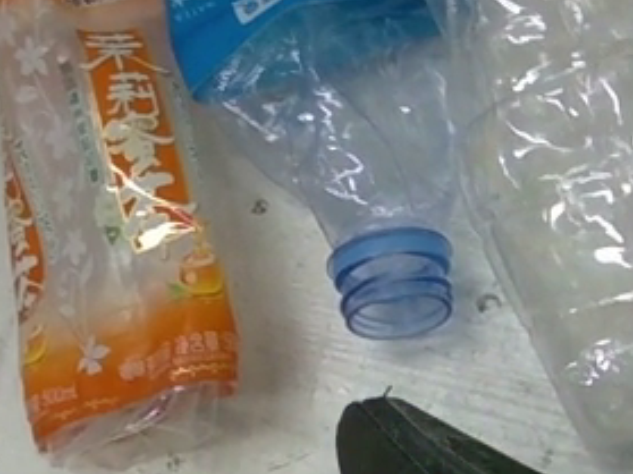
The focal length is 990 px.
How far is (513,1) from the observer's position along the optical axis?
0.257 meters

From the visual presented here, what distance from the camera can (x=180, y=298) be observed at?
0.275 m

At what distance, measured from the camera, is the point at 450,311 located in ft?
0.915

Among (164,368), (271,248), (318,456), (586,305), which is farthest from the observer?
(271,248)

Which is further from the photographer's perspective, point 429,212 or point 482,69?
point 429,212

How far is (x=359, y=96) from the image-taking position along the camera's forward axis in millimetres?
296

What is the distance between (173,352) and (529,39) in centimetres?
11.8

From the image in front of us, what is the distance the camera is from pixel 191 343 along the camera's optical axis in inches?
10.59

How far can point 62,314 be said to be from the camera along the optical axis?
11.60 inches

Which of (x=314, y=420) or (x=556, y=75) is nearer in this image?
(x=556, y=75)

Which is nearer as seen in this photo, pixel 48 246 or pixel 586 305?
pixel 586 305

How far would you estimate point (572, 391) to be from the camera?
24.9 centimetres

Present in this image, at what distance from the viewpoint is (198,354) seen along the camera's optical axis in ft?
0.881

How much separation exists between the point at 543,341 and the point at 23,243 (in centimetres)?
16.6

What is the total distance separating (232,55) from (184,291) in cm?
7.4

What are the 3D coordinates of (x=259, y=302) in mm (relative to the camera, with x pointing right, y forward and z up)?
(-19, 318, -21)

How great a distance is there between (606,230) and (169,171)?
11.8cm

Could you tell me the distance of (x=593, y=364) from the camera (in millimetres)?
244

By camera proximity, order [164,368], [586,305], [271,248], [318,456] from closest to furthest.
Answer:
[586,305], [164,368], [318,456], [271,248]

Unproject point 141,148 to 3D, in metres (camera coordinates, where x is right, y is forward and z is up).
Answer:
(-0.052, 0.292, 0.026)

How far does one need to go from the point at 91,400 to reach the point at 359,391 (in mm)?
79

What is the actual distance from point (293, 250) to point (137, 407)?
78mm

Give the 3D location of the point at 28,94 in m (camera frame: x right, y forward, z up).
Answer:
(-0.094, 0.314, 0.047)
